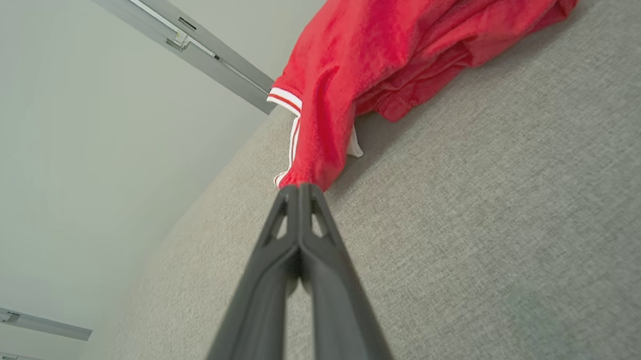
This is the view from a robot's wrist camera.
Pixel (465, 101) has a depth from the camera of 20.5 centimetres.
Of pixel (631, 308) and pixel (614, 90), the one nearer the lens is pixel (631, 308).
In this photo, of pixel (335, 146) and pixel (635, 92), the one closer to the camera is pixel (635, 92).
The camera sees pixel (488, 207) at a depth of 17.2 centimetres.
From pixel (631, 308) to pixel (488, 207) it is 6.3 centimetres.
Pixel (610, 105) is at a depth of 15.2 centimetres.
